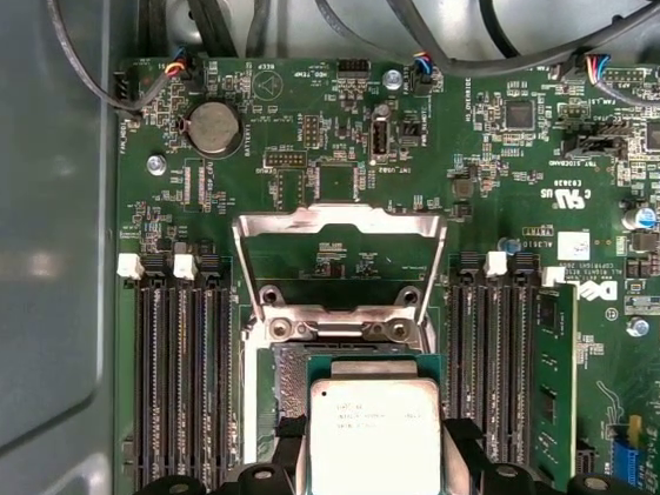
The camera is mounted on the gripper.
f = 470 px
point (350,132) z distance from camera - 18.8 cm
point (492,175) z distance from camera - 18.5 cm
point (164,245) observed depth - 18.9 cm
point (395,222) camera depth - 18.5 cm
point (66,119) observed depth - 16.1 cm
camera depth of point (325,34) - 20.5 cm
point (557,154) depth value - 18.5 cm
distance from point (164,245) to point (395,222) - 9.3 cm
